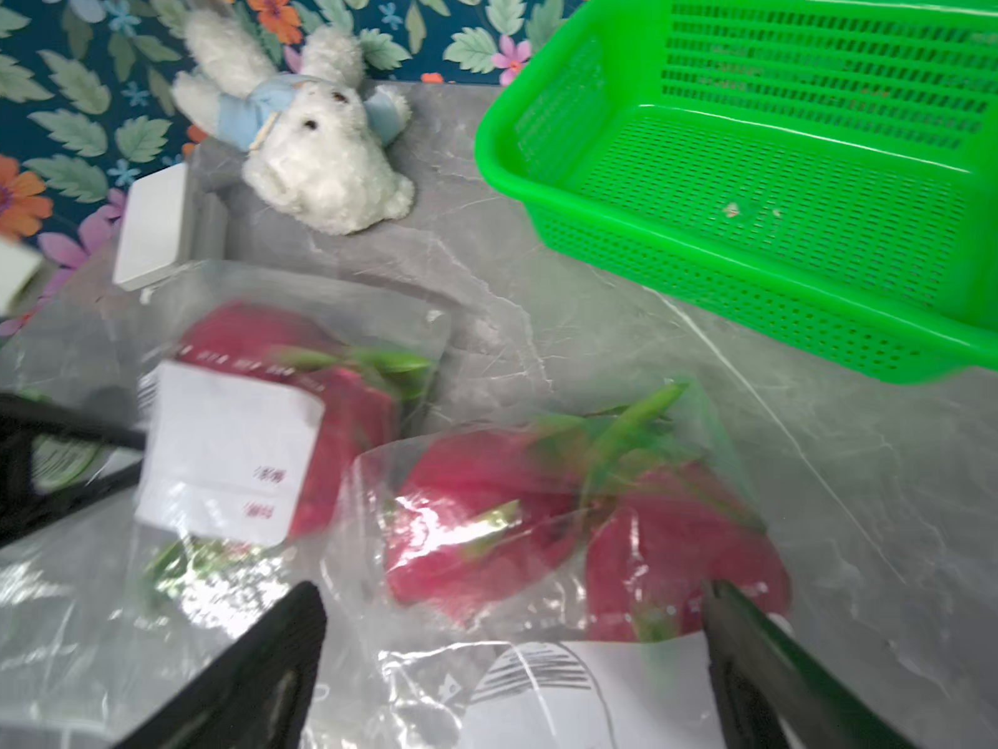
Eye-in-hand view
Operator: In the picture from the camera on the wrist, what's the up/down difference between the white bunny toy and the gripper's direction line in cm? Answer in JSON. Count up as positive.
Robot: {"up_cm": 9.2}
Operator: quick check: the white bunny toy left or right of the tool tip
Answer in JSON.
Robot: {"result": "left"}
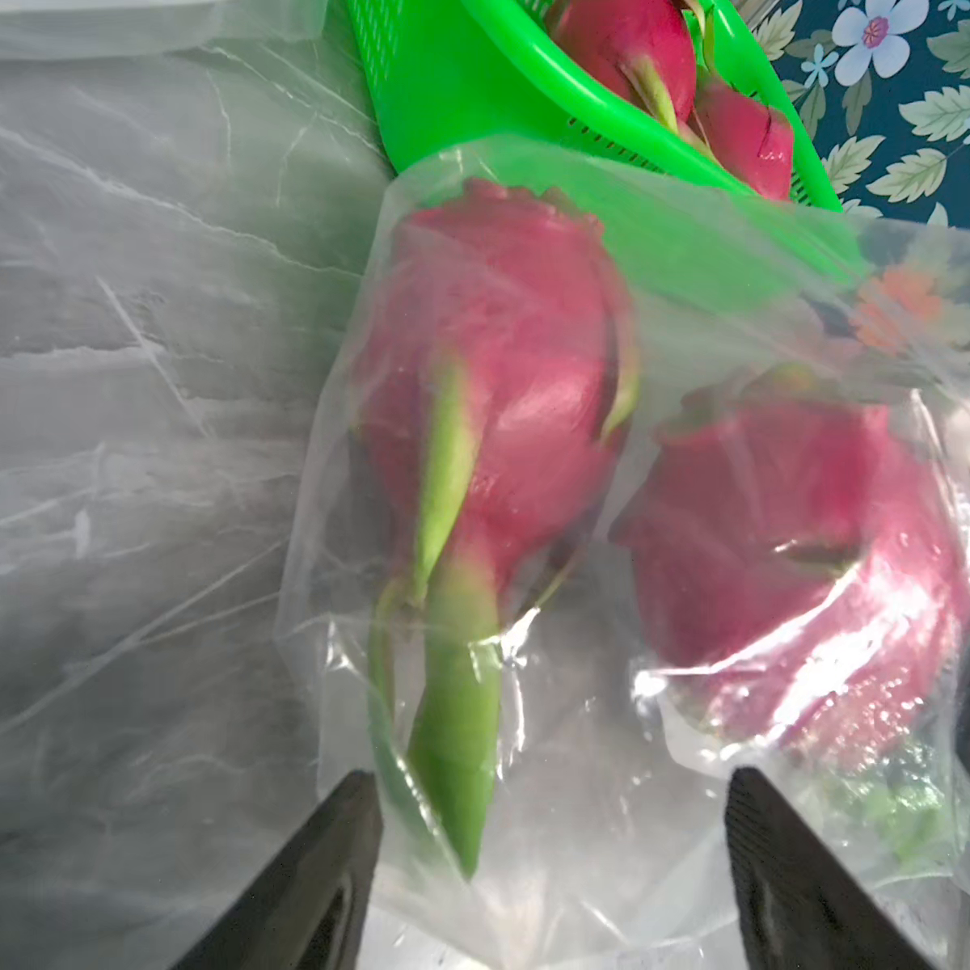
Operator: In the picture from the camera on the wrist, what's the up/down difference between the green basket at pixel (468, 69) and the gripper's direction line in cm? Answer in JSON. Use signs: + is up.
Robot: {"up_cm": 12.6}
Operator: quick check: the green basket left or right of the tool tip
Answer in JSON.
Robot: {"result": "left"}
